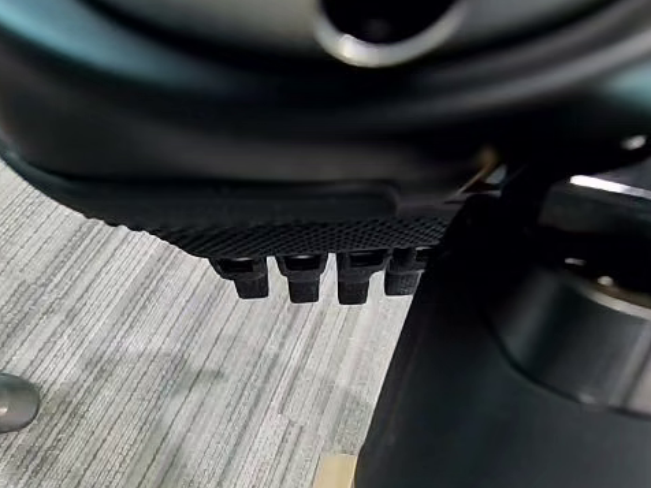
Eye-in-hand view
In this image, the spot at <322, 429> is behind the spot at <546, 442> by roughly 0.560 m.
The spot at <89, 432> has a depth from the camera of 0.454 m.
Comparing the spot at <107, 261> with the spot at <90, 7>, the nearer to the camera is the spot at <90, 7>.
